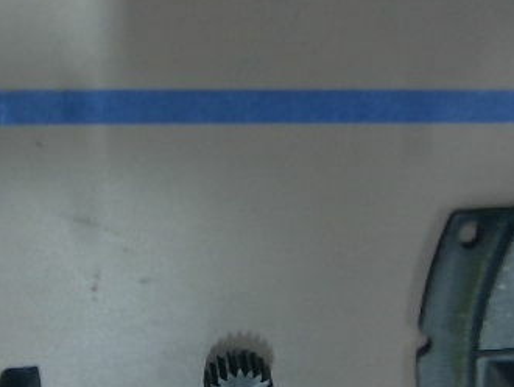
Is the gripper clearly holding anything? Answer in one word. No
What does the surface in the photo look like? It is a plain, greyish-beige flat surface with a few faint marks.
What planar move lines the claw up with the gear at (240, 383), no forward motion (inches)? Use a full sentence. 0.0 in to the left and 1.1 in down should do it.
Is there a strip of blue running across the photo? Yes, a blue strip runs across the upper part of the photo.
would 1 in of forward travel leave the gripper short of the gear at (240, 383) Yes
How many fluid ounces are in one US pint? There are 16 US fluid ounces in one US pint.
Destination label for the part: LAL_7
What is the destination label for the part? LAL_7
